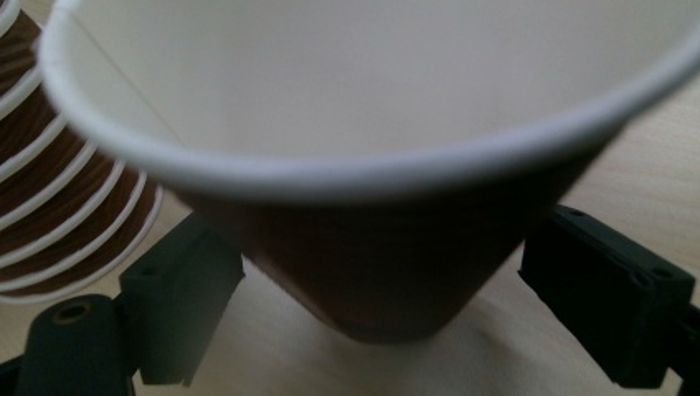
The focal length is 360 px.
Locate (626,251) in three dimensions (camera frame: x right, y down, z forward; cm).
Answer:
(5.4, 1.0, 6.9)

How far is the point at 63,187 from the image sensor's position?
121 millimetres

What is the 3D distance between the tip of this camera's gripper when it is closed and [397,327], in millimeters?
31

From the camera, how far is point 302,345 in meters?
0.127

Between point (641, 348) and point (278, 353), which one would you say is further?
point (278, 353)

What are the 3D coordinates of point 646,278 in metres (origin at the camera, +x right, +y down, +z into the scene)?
(0.052, 0.014, 0.062)

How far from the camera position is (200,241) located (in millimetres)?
78

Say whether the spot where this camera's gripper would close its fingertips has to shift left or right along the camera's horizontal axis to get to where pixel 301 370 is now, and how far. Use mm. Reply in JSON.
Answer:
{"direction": "left", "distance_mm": 25}

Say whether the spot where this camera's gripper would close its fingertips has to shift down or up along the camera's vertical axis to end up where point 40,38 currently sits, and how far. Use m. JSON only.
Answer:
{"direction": "up", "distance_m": 0.060}

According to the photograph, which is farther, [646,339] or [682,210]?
[682,210]

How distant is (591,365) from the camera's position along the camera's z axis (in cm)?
11.3

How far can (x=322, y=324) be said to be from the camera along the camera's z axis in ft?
0.427

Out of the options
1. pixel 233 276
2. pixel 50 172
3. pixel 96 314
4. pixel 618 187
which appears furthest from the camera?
pixel 618 187

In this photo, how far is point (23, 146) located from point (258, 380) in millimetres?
106

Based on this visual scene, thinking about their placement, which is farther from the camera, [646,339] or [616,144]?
[616,144]

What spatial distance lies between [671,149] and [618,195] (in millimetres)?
39

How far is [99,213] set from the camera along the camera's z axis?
134 millimetres

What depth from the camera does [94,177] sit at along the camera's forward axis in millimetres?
129

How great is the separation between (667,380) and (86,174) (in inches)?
7.34

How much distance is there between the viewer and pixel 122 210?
0.141m

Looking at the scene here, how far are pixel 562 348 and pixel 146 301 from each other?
4.85 inches

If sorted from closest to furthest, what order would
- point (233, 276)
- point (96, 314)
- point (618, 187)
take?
point (96, 314)
point (233, 276)
point (618, 187)

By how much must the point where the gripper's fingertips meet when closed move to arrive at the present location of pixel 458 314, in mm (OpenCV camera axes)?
(29, 31, 11)

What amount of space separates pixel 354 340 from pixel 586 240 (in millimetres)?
80

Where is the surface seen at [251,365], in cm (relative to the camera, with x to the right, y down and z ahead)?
(-3.4, 5.8, 12.5)

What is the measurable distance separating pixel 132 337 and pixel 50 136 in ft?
0.282

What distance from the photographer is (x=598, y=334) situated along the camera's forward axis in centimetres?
7.2
